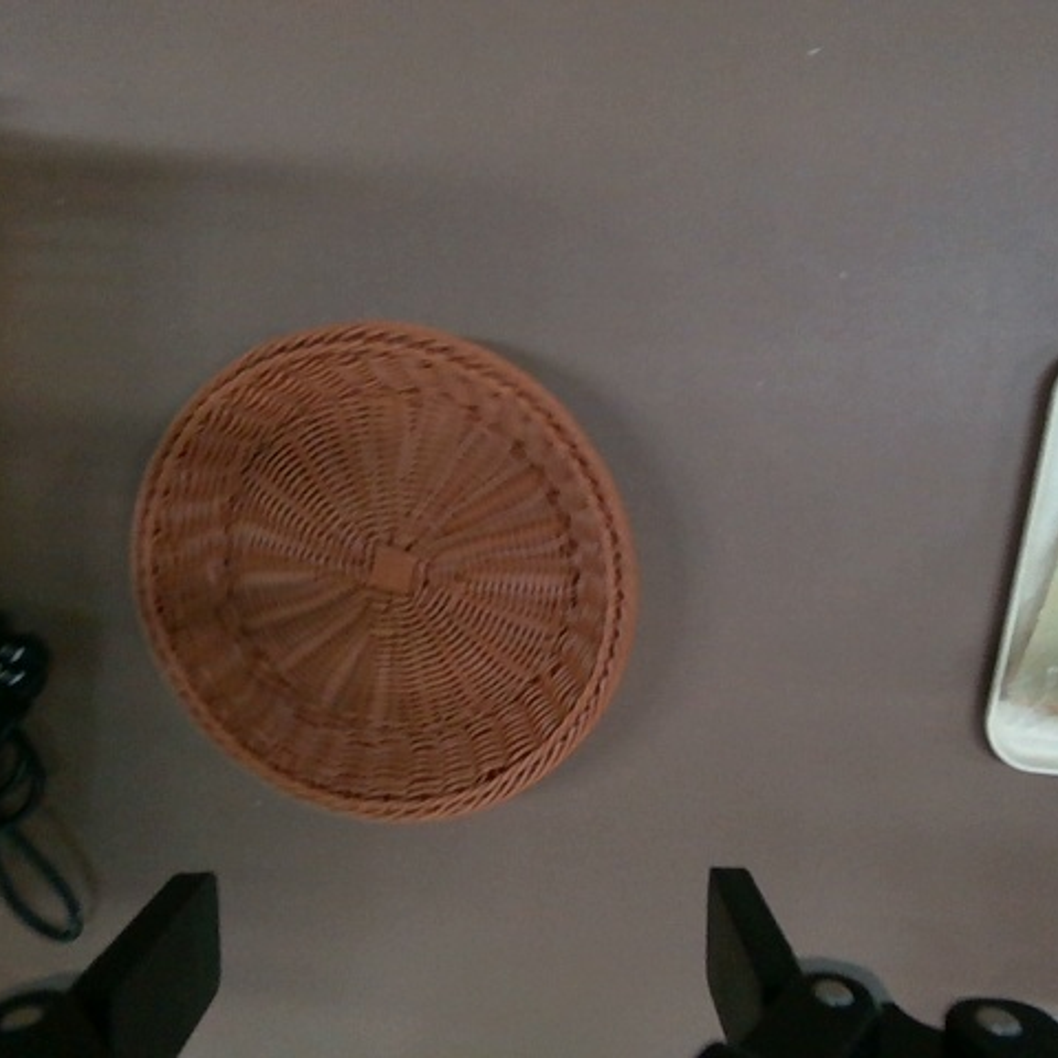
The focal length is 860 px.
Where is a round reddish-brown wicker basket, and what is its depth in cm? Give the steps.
Location: (384, 563)
Opposite edges: (173, 428), (600, 713)
Span in the image = √((600 − 173)² + (713 − 428)²) = 513 px
Physical span ≈ 28.8 cm
Depth = focal length × physical span / span in the image = 860 × 28.8 / 513 = 48.3 cm
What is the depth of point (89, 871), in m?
0.598
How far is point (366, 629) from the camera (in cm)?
53.4
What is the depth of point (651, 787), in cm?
55.8
